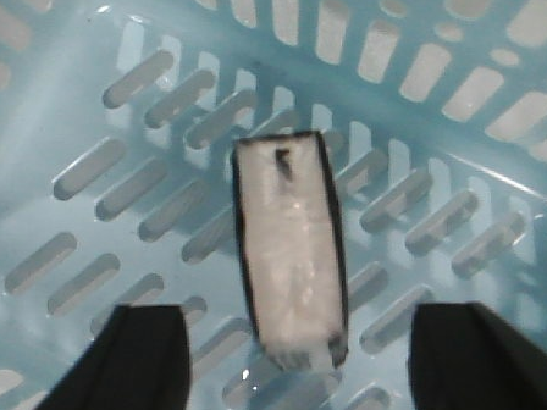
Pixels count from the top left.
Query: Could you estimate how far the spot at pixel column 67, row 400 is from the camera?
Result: The spot at pixel column 67, row 400 sits about 8.6 centimetres away.
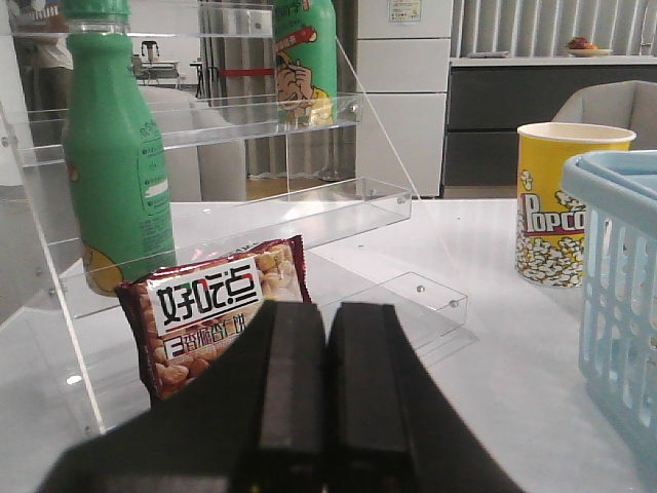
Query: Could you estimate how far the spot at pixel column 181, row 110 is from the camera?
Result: The spot at pixel column 181, row 110 sits about 43.8 centimetres away.
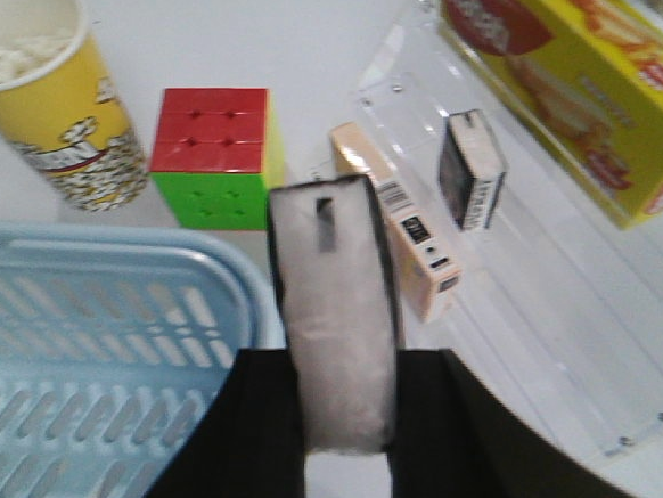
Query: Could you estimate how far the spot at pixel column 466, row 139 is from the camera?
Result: The spot at pixel column 466, row 139 sits about 36.1 centimetres away.
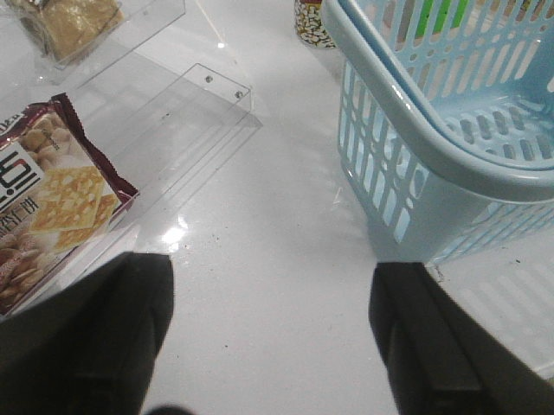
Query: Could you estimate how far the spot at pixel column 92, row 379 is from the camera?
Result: The spot at pixel column 92, row 379 sits about 7.2 centimetres away.
